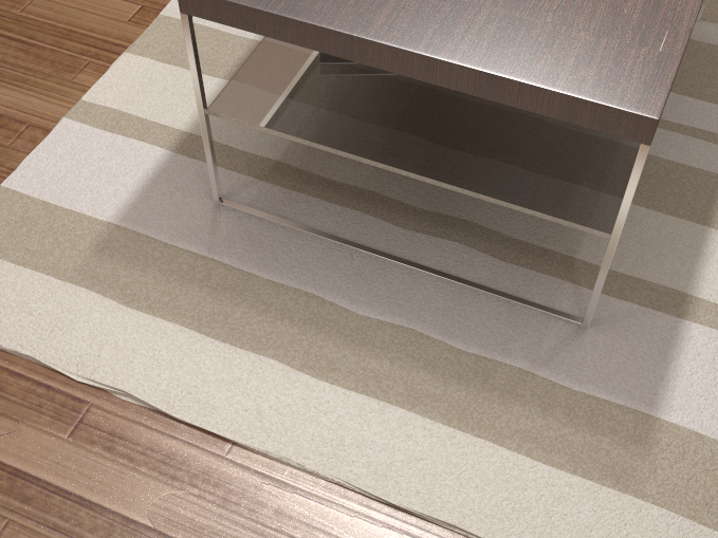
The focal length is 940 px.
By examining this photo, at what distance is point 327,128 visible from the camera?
1863mm

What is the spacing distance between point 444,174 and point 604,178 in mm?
301

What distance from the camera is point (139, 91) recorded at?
2.33 meters

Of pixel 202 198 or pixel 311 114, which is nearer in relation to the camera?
pixel 311 114

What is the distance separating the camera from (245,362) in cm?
183

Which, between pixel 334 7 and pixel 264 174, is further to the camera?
pixel 264 174

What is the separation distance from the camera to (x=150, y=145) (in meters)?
2.21

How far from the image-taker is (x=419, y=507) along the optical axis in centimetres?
163

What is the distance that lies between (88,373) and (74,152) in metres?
0.62

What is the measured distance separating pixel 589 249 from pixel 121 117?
3.74 feet

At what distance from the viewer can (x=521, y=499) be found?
164 cm

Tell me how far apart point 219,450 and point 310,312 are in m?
0.35

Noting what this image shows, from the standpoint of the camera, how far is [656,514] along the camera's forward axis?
163 cm

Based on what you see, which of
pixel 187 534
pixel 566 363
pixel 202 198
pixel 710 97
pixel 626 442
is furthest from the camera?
pixel 710 97

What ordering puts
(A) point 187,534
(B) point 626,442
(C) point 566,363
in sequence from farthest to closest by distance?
(C) point 566,363
(B) point 626,442
(A) point 187,534

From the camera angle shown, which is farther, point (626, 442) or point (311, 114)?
point (311, 114)

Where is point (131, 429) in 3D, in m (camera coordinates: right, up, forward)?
(-0.42, -0.30, 1.74)

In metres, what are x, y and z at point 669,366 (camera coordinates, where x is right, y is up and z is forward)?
(0.61, -0.19, 1.82)

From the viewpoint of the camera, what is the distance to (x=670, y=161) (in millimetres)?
2179

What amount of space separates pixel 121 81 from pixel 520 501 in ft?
4.69

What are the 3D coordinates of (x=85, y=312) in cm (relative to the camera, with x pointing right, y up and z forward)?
(-56, -9, 190)

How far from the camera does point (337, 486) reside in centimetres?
167

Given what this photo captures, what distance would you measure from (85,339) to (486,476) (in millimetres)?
828
